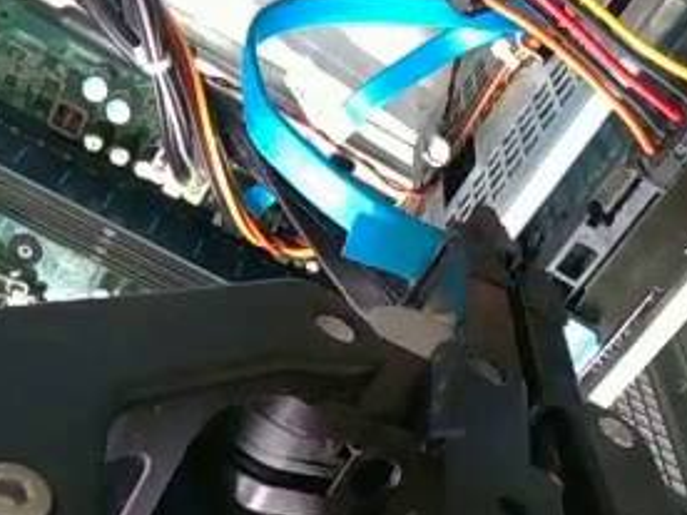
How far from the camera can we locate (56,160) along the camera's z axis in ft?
1.08

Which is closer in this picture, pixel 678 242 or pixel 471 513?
pixel 471 513

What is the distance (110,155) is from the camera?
33.3 cm

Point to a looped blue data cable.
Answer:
(260, 103)

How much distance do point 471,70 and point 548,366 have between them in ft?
0.53

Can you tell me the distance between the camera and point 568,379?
132mm

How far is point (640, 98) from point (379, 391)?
0.09 meters

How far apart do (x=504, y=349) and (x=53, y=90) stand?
9.67 inches

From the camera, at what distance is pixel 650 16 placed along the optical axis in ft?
0.61

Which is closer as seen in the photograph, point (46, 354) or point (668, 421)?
point (46, 354)

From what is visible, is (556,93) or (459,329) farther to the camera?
(556,93)

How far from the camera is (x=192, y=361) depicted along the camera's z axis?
3.75 inches

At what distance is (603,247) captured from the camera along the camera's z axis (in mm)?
197

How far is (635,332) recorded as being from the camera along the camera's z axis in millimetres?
205

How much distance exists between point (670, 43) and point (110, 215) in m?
0.20

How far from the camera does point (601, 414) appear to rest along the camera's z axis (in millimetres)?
126

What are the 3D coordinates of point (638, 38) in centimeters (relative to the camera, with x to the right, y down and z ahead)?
(5.2, -3.9, 17.6)

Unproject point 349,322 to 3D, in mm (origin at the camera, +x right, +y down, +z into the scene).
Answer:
(1, 8, 116)
